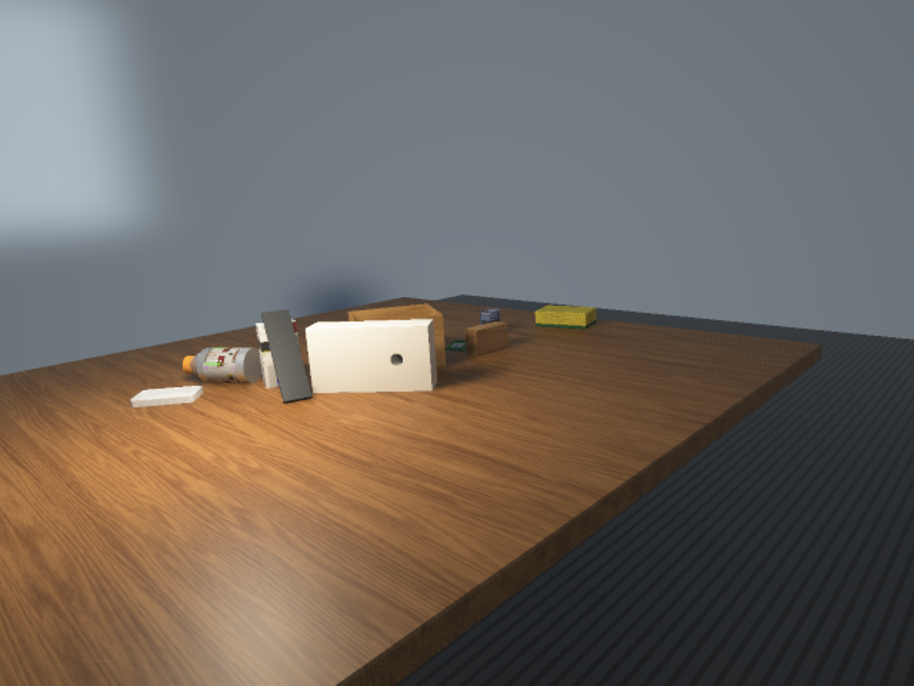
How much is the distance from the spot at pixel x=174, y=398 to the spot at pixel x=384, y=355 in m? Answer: 0.320
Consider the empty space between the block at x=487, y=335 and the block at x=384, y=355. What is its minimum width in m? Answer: 0.159
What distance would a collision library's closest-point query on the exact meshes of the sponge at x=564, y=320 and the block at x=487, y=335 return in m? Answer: 0.178
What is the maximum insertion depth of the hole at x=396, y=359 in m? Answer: 0.037
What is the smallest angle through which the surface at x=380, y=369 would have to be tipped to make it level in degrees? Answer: 90
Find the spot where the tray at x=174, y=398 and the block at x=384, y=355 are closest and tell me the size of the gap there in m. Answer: 0.176
